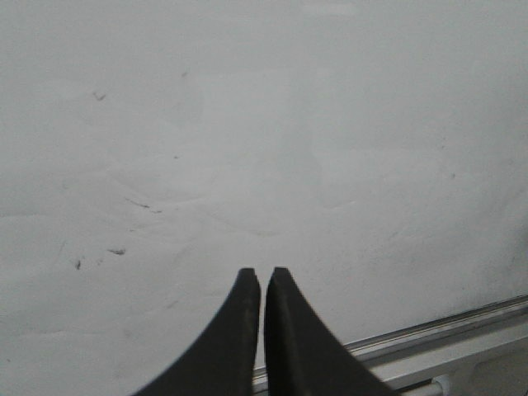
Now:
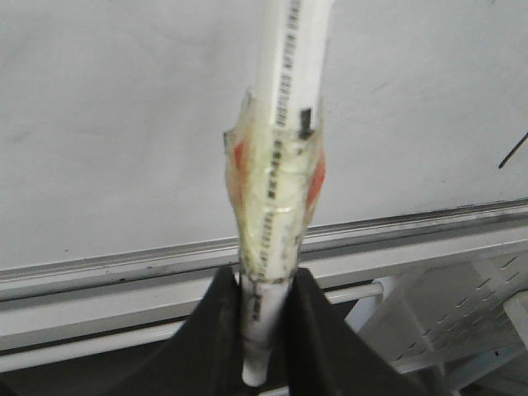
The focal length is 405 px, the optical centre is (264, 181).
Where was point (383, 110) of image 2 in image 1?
[399, 250]
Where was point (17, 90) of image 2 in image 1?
[178, 279]
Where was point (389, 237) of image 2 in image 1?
[432, 339]
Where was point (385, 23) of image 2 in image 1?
[387, 203]
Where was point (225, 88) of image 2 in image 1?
[294, 256]
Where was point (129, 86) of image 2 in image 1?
[238, 265]
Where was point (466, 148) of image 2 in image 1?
[472, 263]
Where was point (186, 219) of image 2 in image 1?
hidden
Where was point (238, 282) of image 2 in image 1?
on the gripper
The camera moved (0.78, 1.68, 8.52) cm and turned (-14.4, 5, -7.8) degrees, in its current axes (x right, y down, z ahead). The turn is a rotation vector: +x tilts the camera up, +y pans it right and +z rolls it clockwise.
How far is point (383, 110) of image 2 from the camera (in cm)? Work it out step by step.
In image 1: (399, 250)
Lens distortion: small
With the camera's turn undone = (399, 250) rotated by (14.4, -5, 7.8) degrees = (356, 162)
Parallax in y = 162 - 110 = 52 px
Pixels from centre = 162 - 181 = -19 px
Depth = (focal length × move down - pixels from centre × move ahead) / parallax = (405 × 1.68 - (-19) × 8.52) / 52 = (680.4 - (-161.88)) / 52 = 842.28 / 52 = 16.2 cm
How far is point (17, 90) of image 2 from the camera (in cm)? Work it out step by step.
In image 1: (178, 279)
Lens distortion: small
With the camera's turn undone = (178, 279) rotated by (14.4, -5, 7.8) degrees = (137, 162)
Parallax in x = 137 - 17 = 120 px
Pixels from centre = 137 - 264 = -127 px
Depth = (focal length × move right - pixels from centre × move ahead) / parallax = (405 × 0.78 - (-127) × 8.52) / 120 = (315.9 - (-1082.04)) / 120 = 1397.94 / 120 = 11.6 cm
